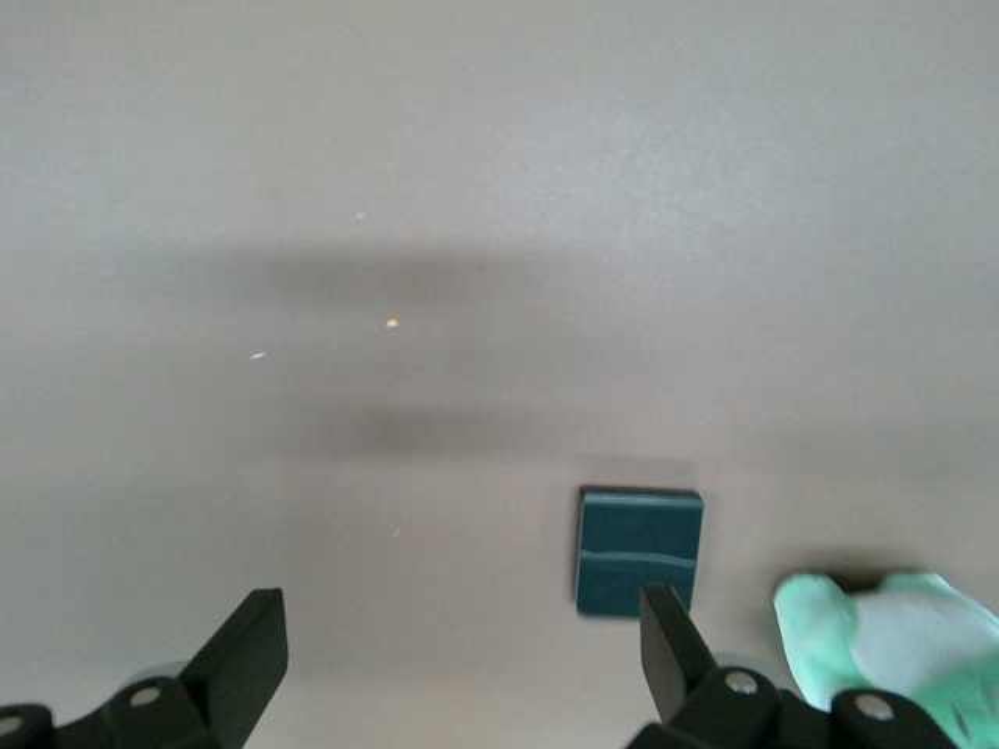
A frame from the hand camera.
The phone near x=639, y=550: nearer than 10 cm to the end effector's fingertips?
No
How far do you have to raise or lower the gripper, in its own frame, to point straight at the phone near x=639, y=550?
Down 6.7 cm
